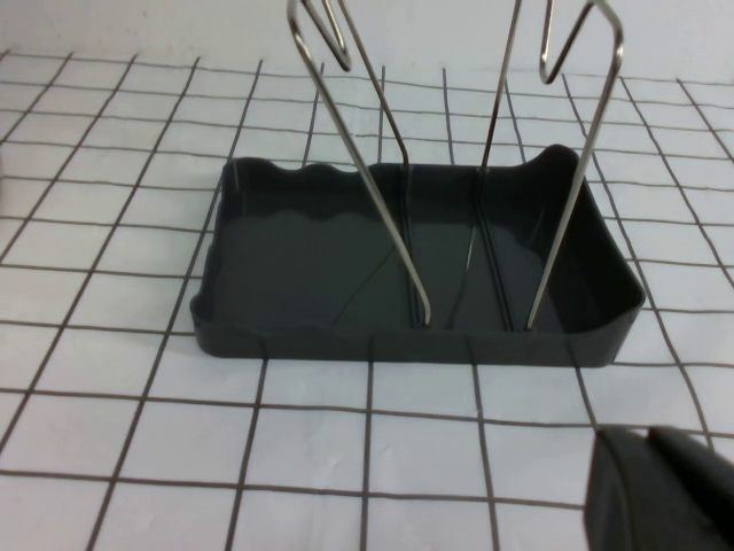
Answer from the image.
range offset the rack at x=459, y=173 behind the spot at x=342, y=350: 101 mm
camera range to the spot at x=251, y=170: 429 mm
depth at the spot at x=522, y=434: 312 mm
